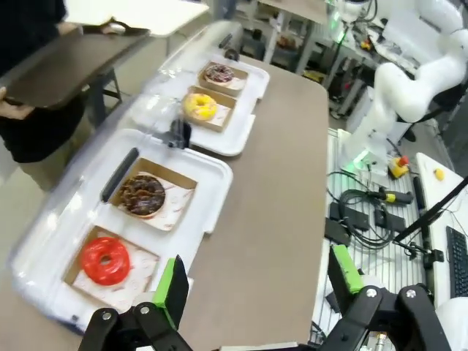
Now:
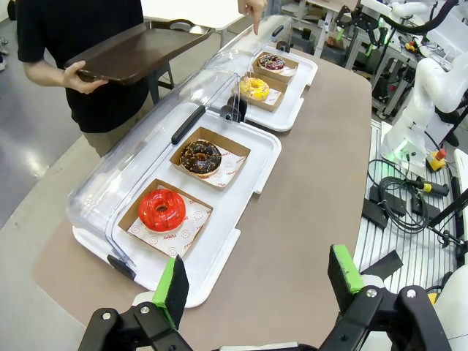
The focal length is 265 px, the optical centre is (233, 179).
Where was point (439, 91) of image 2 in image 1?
[404, 102]
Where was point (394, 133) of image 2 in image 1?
[353, 142]
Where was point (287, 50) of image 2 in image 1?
[236, 59]
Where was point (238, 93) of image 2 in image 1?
[180, 119]
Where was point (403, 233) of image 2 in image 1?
[367, 250]
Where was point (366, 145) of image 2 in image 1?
[325, 162]
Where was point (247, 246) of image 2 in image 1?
[201, 293]
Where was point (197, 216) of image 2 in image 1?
[145, 265]
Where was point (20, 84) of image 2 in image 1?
out of view
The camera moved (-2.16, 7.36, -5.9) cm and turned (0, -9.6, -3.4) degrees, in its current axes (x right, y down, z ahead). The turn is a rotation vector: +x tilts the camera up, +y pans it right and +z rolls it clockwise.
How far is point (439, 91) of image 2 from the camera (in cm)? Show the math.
Same point in image 1: (404, 102)
Lens distortion: too large to triangulate
Depth ≈ 62.8 cm
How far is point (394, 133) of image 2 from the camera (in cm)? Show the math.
Same point in image 1: (353, 142)
Lens distortion: too large to triangulate
Depth ≈ 90.9 cm
